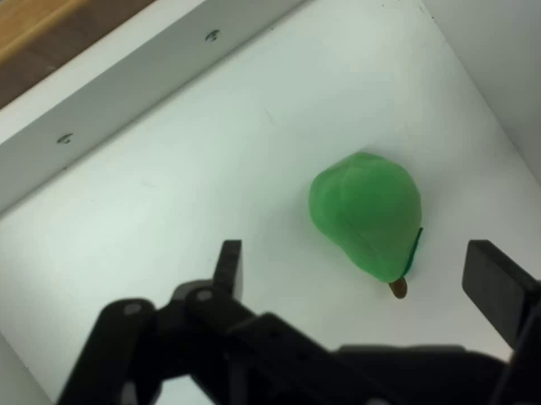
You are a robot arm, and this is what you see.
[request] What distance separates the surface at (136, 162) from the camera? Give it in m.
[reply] Maybe 0.279 m.
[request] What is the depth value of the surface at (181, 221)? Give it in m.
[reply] Approximately 0.285 m.
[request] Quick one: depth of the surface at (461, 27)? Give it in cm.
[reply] Close to 25.4 cm.
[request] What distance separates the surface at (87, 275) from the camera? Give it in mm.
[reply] The camera is 290 mm from the surface at (87, 275).
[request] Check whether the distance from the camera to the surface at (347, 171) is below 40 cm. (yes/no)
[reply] Yes.
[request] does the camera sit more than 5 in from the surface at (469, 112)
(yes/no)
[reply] Yes.
